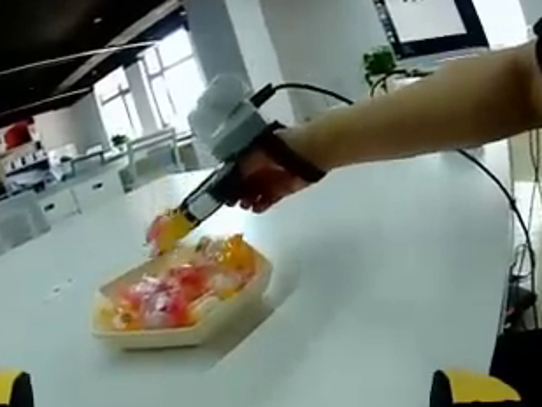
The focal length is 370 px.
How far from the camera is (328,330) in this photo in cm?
30.1

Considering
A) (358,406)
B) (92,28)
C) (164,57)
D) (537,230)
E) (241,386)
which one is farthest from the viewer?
(164,57)

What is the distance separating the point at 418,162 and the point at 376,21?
4.25m

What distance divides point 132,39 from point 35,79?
5.729ft

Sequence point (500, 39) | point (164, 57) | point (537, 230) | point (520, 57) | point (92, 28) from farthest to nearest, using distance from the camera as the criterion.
point (164, 57) > point (92, 28) > point (500, 39) > point (537, 230) > point (520, 57)

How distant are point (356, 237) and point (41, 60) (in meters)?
5.57

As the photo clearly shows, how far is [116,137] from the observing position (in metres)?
5.27

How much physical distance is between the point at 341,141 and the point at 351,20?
15.387 feet

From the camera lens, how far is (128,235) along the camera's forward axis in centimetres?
73.0

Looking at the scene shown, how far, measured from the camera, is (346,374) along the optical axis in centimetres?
24.5

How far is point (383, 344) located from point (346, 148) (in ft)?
0.65

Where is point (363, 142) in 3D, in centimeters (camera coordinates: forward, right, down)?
(36.3, 9.5, -6.0)

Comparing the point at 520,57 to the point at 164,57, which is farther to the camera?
the point at 164,57

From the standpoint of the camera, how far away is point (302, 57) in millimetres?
4863

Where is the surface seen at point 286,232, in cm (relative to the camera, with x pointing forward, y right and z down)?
(53.6, 2.3, 4.2)

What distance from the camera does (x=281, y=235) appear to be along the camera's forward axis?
0.53 metres

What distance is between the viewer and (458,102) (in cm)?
31.8

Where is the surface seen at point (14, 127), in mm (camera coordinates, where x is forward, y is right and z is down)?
(5084, -4306, -1291)

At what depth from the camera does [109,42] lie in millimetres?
4858

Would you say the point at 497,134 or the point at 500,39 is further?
the point at 500,39

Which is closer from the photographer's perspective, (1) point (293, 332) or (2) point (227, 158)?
(1) point (293, 332)

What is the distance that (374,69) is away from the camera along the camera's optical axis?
271.5 centimetres

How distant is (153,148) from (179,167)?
271 mm
